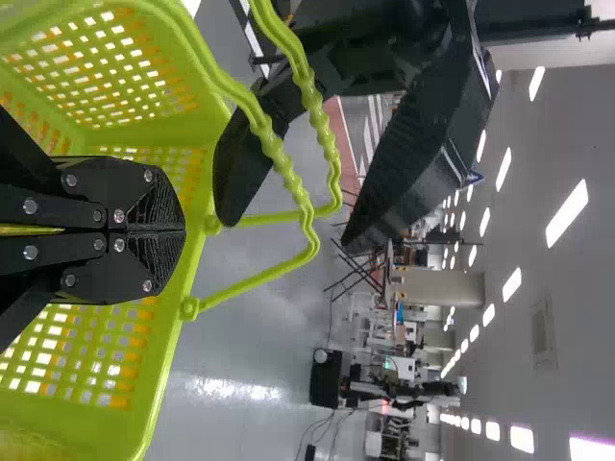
Next: the surface at column 65, row 76 or the surface at column 542, row 288, which is closer to the camera?
The surface at column 65, row 76 is closest.

Please tell me the depth of the surface at column 177, row 417 as seen from the camera. Report lengths in m.
1.9 m, roughly.

Is the separation between the surface at column 545, row 373 and the camera under 6.2 m?
Yes.

Is the surface at column 337, row 289 located more distant from the camera compared to the surface at column 233, row 67?
Yes.

How far back from the lens is the surface at column 428, row 396, in m?
3.8 m.

